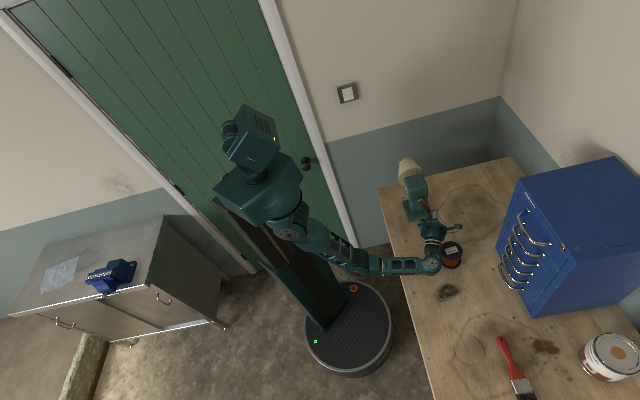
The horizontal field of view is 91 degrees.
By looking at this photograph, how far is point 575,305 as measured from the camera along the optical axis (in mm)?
987

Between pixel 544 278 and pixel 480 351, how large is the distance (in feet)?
1.07

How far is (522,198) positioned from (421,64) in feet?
2.29

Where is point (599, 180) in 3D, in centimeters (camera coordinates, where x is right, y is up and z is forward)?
(75.7, 5.3, 85.0)

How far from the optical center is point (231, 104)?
4.482 feet

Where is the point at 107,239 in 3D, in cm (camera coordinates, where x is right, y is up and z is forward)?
(-126.7, -23.6, 187.2)

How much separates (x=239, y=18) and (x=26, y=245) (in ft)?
6.67

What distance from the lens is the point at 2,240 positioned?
1.93 meters

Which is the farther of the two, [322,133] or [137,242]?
[137,242]

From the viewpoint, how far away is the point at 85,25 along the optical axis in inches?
42.63

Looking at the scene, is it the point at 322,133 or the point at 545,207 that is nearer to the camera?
the point at 545,207

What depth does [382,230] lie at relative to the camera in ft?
7.34

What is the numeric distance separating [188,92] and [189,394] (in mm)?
1932

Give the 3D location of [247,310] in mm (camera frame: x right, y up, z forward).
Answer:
(-541, -825, 2345)

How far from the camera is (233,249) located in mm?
2230

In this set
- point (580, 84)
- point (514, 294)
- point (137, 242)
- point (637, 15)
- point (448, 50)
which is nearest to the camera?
point (637, 15)

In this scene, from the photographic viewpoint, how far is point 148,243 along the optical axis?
1.76 meters

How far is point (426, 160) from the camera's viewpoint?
1.74m

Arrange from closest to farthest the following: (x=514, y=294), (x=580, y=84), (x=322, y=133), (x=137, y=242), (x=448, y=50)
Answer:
(x=580, y=84) < (x=514, y=294) < (x=448, y=50) < (x=322, y=133) < (x=137, y=242)

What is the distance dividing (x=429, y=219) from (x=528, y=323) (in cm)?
47.9

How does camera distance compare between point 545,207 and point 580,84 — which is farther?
point 580,84

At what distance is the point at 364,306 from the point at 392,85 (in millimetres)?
1252

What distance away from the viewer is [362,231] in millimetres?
2225
